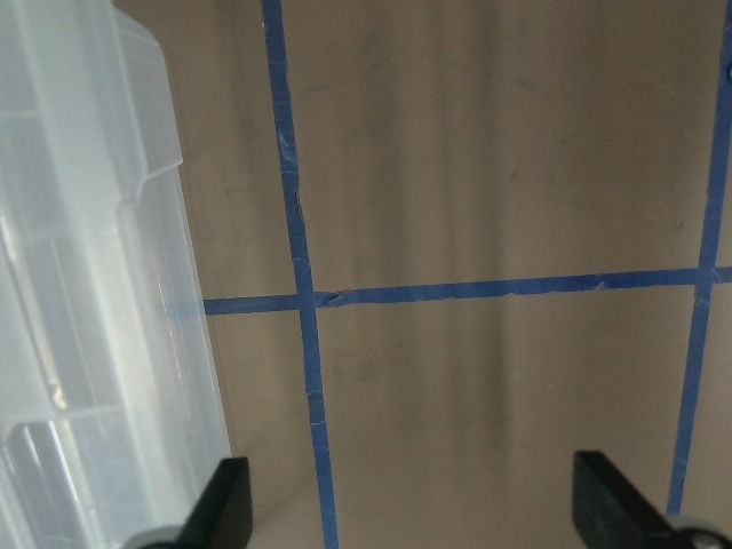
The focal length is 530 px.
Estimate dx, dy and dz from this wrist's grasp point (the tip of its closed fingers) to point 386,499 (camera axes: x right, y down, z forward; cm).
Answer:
(0.0, 9.6, 20.3)

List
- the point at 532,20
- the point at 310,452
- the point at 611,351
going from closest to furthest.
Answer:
the point at 532,20, the point at 611,351, the point at 310,452

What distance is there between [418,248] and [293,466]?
17.0cm

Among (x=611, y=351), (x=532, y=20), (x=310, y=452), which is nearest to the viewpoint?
(x=532, y=20)

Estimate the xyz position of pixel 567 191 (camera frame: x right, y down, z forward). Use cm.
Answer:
(11.2, -4.7, 30.0)

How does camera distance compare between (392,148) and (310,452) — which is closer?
(392,148)

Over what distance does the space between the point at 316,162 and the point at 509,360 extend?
168 mm

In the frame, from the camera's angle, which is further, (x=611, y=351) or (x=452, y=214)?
(x=611, y=351)

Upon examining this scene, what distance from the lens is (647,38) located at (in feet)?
0.903

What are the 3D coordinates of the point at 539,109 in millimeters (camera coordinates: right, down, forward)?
(92, -89, 286)

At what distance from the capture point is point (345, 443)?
1.148 feet

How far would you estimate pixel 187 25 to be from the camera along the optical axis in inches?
10.82

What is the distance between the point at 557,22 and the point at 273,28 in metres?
0.146

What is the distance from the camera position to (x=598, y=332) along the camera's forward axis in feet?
1.066

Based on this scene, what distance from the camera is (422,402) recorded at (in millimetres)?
341

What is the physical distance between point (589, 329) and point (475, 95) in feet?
0.513

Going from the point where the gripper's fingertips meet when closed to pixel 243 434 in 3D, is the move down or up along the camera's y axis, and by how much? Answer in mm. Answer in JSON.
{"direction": "down", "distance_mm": 47}

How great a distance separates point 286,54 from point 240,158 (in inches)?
2.38

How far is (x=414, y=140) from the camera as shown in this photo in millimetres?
292

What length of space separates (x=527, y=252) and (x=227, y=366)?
19.6 cm

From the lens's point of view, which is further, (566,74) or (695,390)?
(695,390)

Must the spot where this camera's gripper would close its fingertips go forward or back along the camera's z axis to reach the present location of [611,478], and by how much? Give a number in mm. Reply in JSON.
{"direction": "back", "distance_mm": 34}

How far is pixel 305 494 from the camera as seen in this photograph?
362mm

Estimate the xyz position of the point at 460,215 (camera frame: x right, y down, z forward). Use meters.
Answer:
(0.053, -0.034, 0.304)

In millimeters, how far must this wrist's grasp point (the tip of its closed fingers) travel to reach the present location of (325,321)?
171

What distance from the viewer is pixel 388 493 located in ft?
1.187

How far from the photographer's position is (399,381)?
1.103 ft
